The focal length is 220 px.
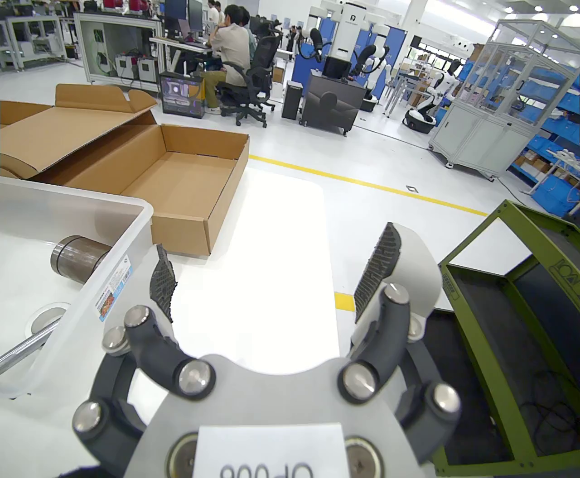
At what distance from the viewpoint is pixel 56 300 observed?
0.771ft

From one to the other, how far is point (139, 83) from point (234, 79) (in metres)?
1.296

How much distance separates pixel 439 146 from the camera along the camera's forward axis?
148.56 inches

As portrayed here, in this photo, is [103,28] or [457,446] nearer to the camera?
[457,446]

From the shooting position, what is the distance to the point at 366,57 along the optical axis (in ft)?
10.115

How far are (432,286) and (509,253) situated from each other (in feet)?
9.233

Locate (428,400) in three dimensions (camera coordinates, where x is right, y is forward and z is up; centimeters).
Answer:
(4.4, 6.0, -5.2)

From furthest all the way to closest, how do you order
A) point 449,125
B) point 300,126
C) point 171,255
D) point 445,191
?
1. point 449,125
2. point 300,126
3. point 445,191
4. point 171,255

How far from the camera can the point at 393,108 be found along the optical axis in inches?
206.64

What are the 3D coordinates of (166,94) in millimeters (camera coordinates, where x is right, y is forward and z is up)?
(-1371, 2488, 1576)

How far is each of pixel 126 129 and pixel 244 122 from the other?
2766 millimetres

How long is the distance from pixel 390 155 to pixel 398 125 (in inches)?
76.66

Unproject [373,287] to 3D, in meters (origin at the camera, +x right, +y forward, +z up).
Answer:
(0.038, 0.089, -0.025)

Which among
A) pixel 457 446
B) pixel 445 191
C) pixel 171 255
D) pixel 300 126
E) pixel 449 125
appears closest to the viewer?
pixel 171 255

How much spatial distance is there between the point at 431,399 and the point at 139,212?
0.287 m

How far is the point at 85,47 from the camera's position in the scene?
2.542m

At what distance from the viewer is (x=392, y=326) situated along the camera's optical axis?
2.74 inches

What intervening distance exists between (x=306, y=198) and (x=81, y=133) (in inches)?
17.12

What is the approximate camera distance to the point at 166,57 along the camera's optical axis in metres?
2.488

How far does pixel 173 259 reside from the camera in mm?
304

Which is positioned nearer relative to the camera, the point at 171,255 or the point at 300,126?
the point at 171,255

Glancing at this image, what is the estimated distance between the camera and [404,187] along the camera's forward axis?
2.514 m
